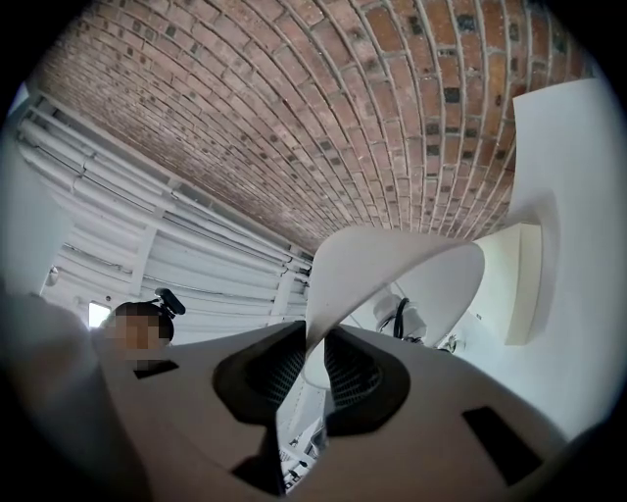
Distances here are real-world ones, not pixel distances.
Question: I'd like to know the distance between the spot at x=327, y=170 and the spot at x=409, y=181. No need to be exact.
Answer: About 35 centimeters

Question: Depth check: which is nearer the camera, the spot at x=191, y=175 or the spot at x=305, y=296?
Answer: The spot at x=191, y=175

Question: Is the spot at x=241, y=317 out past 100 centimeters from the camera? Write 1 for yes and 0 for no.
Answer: 1

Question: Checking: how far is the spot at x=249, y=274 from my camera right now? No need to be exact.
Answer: About 208 centimeters

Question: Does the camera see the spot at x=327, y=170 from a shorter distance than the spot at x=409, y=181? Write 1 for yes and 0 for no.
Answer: 0

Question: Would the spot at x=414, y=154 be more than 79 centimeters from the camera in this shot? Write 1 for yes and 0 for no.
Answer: 0

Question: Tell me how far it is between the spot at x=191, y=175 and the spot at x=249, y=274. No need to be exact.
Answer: About 152 centimeters

